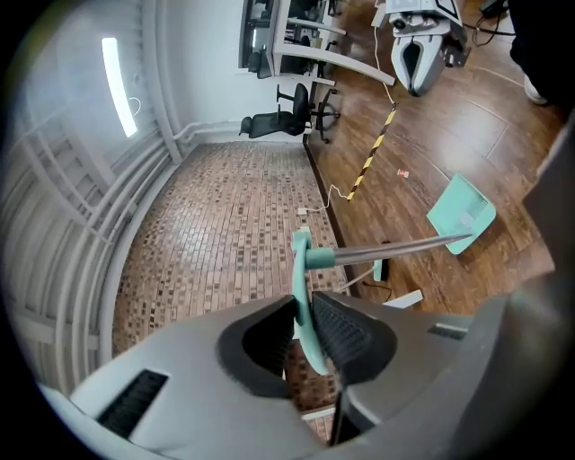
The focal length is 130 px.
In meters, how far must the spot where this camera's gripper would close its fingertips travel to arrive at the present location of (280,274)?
0.997

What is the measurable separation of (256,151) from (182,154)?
4.483 feet

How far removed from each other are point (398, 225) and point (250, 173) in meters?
1.759

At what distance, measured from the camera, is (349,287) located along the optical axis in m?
1.033

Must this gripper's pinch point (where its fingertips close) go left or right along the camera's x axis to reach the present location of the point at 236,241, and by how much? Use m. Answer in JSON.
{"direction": "left", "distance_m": 0.537}

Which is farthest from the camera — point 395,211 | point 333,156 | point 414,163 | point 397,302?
point 333,156

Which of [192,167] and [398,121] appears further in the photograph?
[192,167]

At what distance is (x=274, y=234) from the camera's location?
4.064 feet

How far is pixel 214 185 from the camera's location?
5.018 ft

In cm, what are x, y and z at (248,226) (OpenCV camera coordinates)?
(-45.3, 0.4, 125.6)

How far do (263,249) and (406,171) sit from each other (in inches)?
45.38

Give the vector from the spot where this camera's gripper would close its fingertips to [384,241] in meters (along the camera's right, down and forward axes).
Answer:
(0.564, 0.042, 0.668)

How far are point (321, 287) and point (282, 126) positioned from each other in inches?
65.64

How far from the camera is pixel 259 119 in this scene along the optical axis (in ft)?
4.834

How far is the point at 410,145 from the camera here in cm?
52.0

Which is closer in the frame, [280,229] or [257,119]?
[280,229]

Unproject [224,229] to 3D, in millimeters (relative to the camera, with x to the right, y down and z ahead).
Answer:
(-682, 30, 1204)

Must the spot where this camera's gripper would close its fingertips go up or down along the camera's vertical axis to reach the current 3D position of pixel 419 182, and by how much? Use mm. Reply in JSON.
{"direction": "up", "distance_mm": 269}

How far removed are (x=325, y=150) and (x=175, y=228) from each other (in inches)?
77.47

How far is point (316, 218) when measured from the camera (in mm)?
1409

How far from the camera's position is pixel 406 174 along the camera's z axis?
0.582 meters

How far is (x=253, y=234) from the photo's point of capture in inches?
47.76

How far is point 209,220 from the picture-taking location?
1237mm

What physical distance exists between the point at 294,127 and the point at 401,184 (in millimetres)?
1332

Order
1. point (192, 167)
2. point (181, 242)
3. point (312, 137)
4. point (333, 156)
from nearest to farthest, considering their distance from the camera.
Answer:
point (181, 242) < point (333, 156) < point (192, 167) < point (312, 137)

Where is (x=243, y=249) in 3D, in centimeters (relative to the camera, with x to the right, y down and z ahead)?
(-44.9, 19.9, 112.2)
